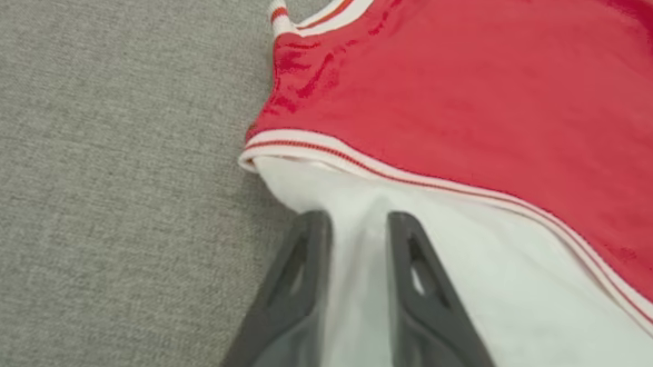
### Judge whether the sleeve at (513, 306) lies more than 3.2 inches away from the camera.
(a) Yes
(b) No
(a)

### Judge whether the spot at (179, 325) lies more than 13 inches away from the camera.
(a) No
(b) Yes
(a)

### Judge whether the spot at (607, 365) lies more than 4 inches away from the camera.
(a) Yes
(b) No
(a)

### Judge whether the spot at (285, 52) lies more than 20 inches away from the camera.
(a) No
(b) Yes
(a)

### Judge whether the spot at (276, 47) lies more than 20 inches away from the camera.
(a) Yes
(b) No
(b)

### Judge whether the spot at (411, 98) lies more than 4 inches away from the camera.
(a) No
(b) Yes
(b)

